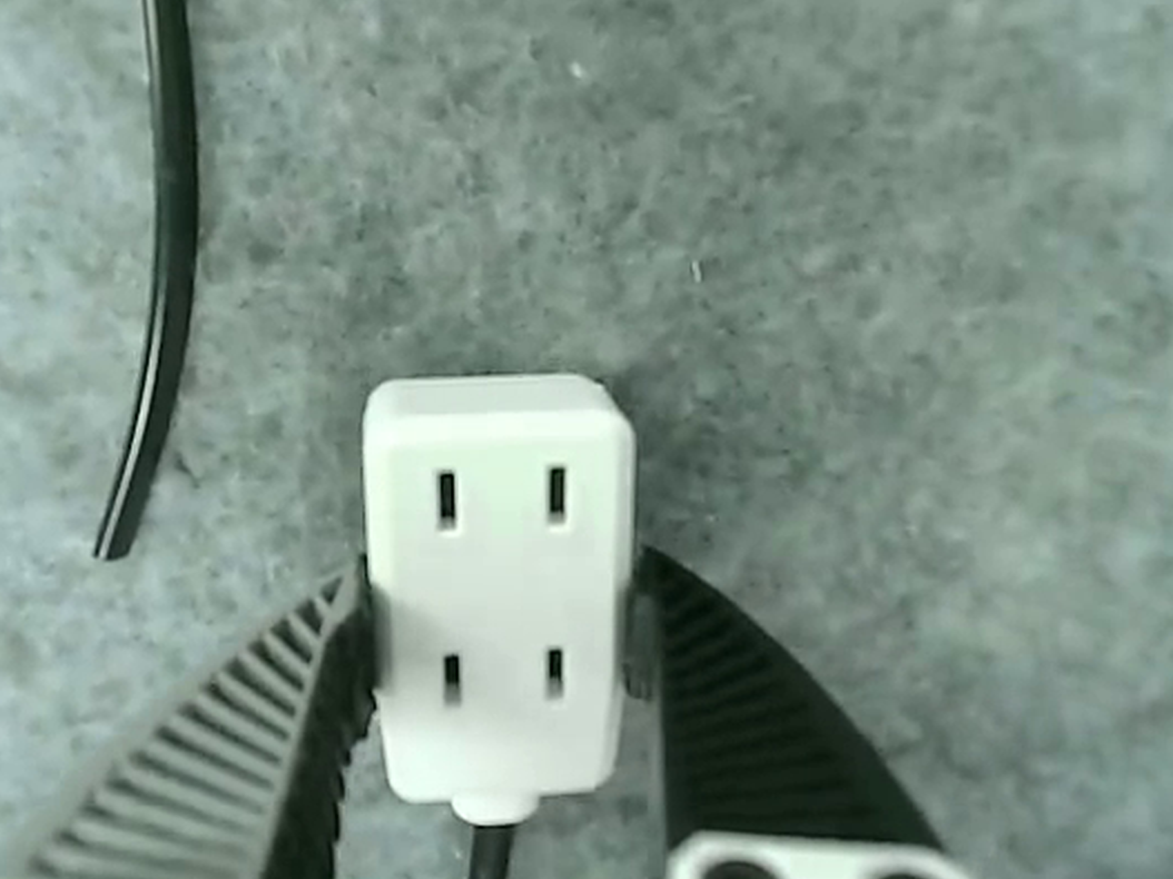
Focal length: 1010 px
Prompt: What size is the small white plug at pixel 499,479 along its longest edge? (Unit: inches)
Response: 2.0 inches

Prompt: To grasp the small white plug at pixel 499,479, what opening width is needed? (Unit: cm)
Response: 2.6 centimetres

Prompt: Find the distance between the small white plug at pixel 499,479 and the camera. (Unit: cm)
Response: 10.3 centimetres

